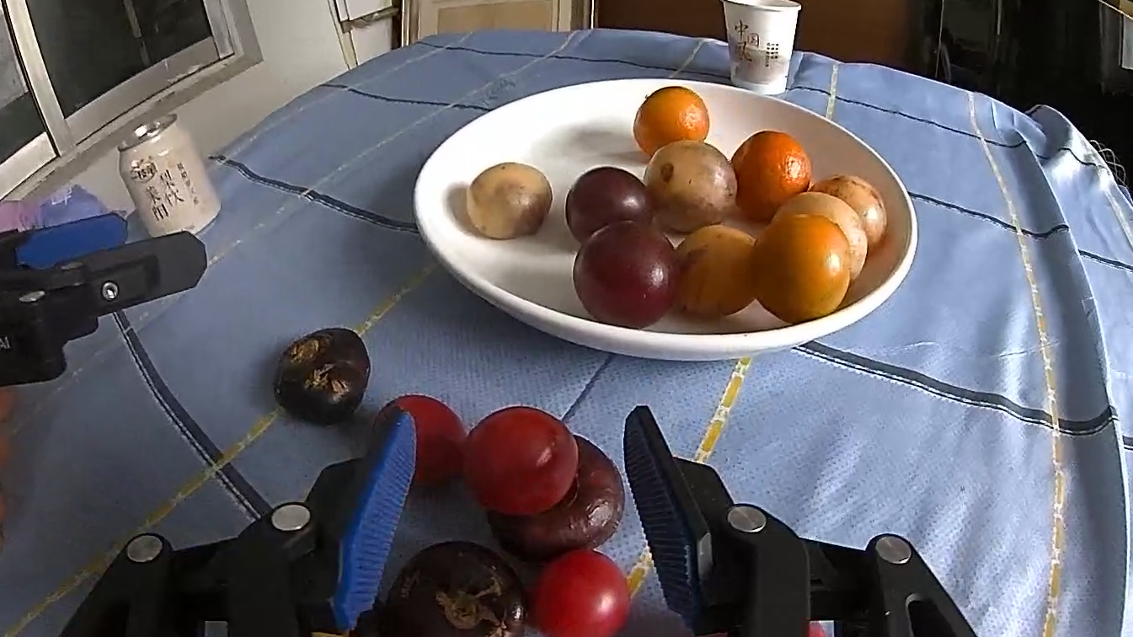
Query: Counting items across the picture from one side, which side, right or left, should you count from for the red tomato near (520,457) to be counted after the paper cup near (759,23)?
A: right B: left
Result: A: right
Query: If this photo were flipped upside down, would the paper cup appear above the dark brown wrinkled fruit near (455,617)?
A: no B: yes
Result: A: no
Query: After spinning the image half a turn, is the paper cup on the right-hand side?
A: no B: yes
Result: A: no
Query: At a constant speed, which of the paper cup or the red tomato near (520,457) would the camera reach later if heading straight for it?
A: the paper cup B: the red tomato
Result: A: the paper cup
